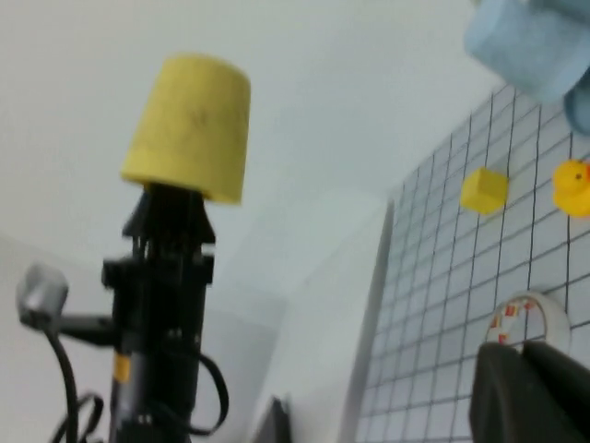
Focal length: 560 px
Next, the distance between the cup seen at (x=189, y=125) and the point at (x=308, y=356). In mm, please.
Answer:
848
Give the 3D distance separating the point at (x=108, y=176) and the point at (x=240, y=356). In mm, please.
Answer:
649
